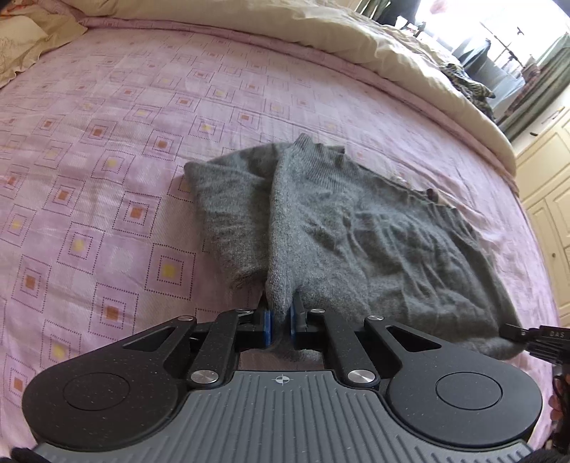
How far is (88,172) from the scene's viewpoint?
0.198 meters

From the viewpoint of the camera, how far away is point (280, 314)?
0.424 ft

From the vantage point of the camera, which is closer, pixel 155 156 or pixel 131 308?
pixel 131 308

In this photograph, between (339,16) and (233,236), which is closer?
(233,236)

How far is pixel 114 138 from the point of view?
227 millimetres

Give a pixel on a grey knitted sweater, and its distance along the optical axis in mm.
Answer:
[374, 242], 213 mm

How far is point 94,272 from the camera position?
16.7 centimetres

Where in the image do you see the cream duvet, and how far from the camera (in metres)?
(321, 43), 0.462 metres

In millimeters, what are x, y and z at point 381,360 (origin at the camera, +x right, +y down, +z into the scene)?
(32, 40, 75)

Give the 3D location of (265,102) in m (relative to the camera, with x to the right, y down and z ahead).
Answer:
(-0.024, -0.194, 0.344)

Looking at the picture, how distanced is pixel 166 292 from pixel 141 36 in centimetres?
50.2

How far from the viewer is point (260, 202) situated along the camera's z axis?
0.195 m

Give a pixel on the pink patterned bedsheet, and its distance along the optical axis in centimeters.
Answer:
(107,150), 21.8 centimeters

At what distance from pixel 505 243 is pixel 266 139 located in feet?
1.831

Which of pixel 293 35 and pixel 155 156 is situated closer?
pixel 155 156

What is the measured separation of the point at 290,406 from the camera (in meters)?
0.052

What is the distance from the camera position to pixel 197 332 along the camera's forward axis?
87 millimetres

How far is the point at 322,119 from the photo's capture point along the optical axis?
14.50 inches

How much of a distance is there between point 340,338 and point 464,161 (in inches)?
27.15

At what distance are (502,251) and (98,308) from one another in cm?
66.5
